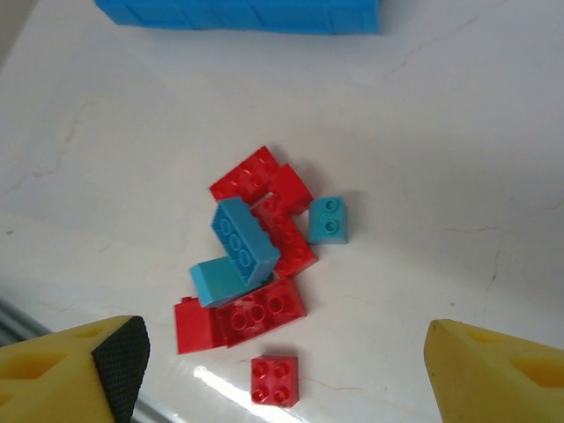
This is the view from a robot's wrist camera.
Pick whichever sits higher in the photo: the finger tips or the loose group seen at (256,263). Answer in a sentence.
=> In the photo, the loose group seen at (256,263) appears higher than the finger tips.
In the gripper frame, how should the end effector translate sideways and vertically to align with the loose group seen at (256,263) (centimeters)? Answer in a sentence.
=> Shift 2.1 centimeters to the left and 7.8 centimeters down.
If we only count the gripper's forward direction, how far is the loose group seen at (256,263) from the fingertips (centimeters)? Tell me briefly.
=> The loose group seen at (256,263): 14.4 centimeters.
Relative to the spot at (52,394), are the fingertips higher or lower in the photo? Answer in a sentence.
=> In the photo, the fingertips appear higher than the spot at (52,394).
